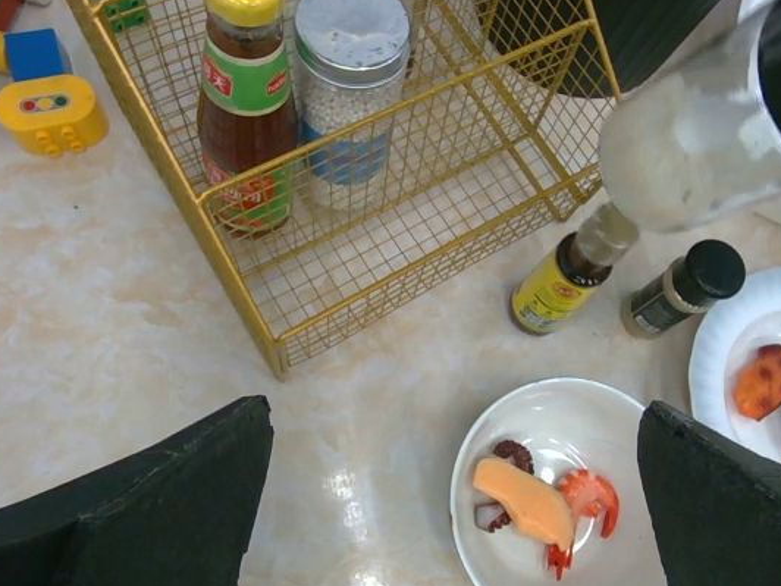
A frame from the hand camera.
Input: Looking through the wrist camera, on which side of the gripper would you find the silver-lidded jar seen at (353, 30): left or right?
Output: left
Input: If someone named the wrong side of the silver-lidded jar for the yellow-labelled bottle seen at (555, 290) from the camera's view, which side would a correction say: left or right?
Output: right
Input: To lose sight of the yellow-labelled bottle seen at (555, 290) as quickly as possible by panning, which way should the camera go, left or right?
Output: left
